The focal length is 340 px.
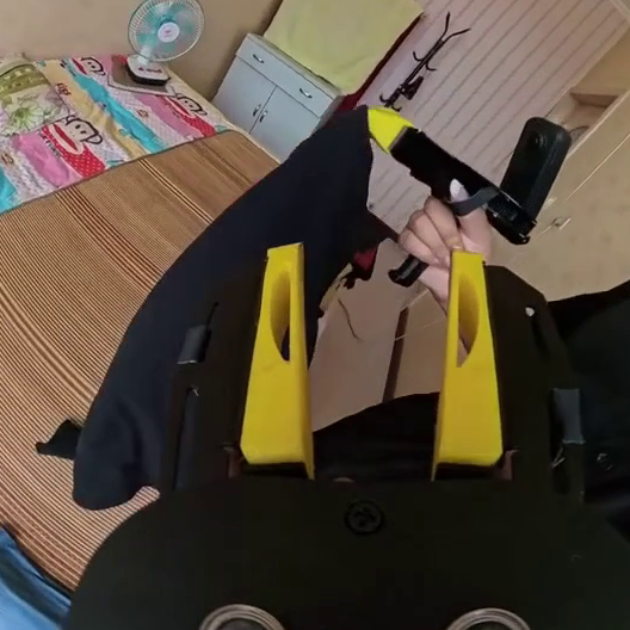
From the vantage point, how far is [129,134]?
4.214ft

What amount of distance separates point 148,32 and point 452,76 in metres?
2.559

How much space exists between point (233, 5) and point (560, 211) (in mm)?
2881

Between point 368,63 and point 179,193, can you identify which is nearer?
point 179,193

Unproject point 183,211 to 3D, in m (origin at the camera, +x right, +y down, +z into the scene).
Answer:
(-0.526, -0.379, 1.233)

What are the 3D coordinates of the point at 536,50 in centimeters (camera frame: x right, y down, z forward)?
(195.4, -238.0, 195.9)

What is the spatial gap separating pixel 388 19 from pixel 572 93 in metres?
1.944

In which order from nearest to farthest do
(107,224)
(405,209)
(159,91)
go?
(107,224), (159,91), (405,209)

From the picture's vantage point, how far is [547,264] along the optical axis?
1.518 meters

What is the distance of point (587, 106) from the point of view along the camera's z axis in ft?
6.419

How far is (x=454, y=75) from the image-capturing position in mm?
2364

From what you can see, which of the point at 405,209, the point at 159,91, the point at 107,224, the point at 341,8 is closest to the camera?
the point at 107,224

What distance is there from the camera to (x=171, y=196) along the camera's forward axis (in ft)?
4.074

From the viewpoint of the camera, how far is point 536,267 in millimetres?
1590

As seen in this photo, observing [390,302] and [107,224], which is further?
[390,302]

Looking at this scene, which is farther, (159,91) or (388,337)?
(388,337)

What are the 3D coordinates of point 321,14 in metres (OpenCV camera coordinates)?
(-0.069, -2.547, 2.156)

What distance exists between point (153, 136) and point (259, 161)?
59.2 cm

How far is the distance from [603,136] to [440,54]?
1691mm

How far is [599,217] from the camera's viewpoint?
1.245 meters

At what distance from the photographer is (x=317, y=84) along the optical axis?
2.406 meters

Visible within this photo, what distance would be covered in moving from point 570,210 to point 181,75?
3012 millimetres

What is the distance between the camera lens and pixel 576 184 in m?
1.531
